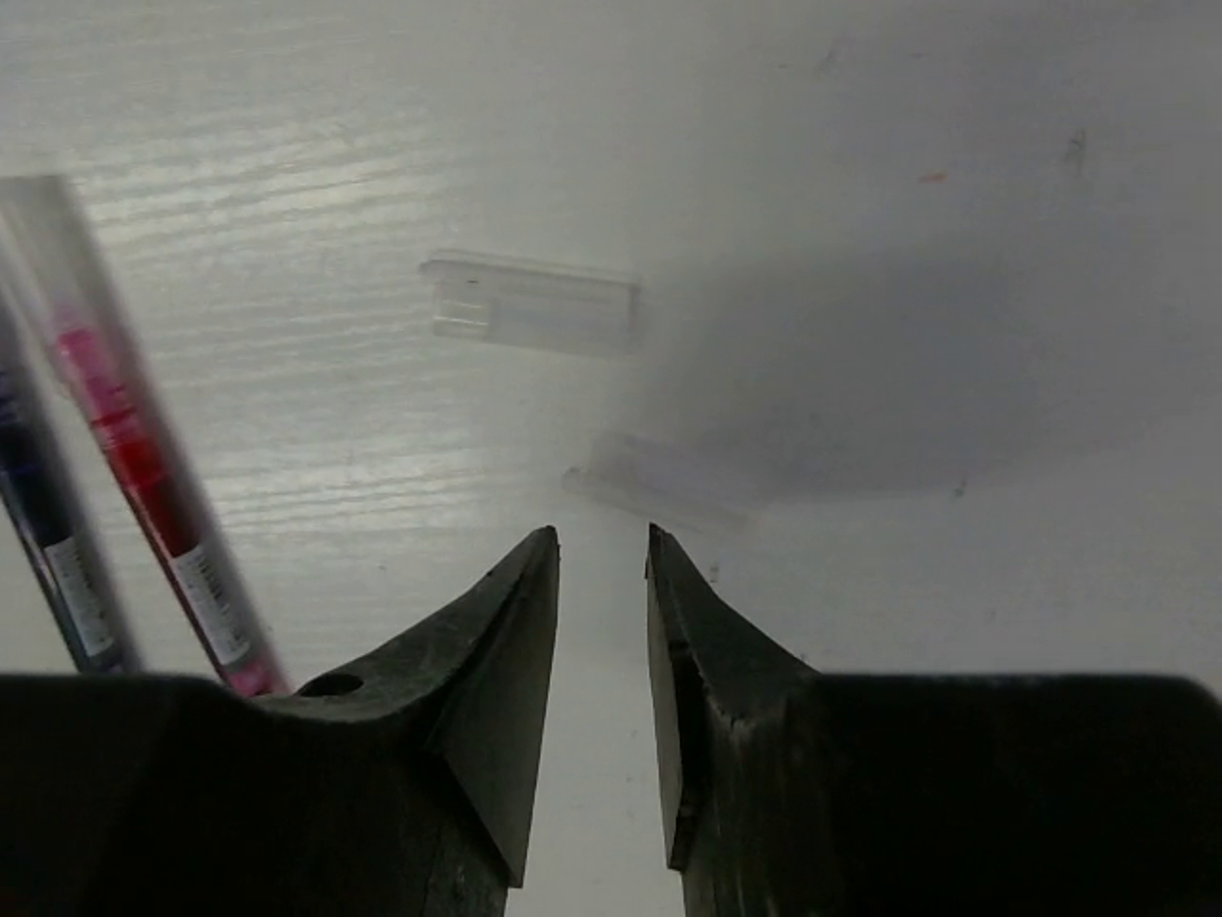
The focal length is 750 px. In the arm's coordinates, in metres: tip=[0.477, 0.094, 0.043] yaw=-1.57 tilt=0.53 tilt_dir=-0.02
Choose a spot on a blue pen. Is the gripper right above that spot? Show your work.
Blue pen: pixel (35, 488)
Spot straight below the gripper: (603, 497)
Error right in the picture ≈ -0.126 m
Error up in the picture ≈ 0.006 m
Picture right, in the arm's axes = (cos(yaw), sin(yaw)) = (cos(-1.57), sin(-1.57)) = (0.001, -1.000)
Picture up, in the arm's axes = (-sin(yaw), cos(yaw)) = (1.000, 0.001)
Move = error right × picture right + error up × picture up = -0.126 × (0.001, -1.000) + 0.006 × (1.000, 0.001) = (0.006, 0.126) m
Target = tip + move = (0.477, 0.094) + (0.006, 0.126) = (0.483, 0.220) m
Distance to move = √(0.006² + 0.126²) = 0.126 m
Lined up (within 0.02 m)? 0.126 ≥ 0.02, so no
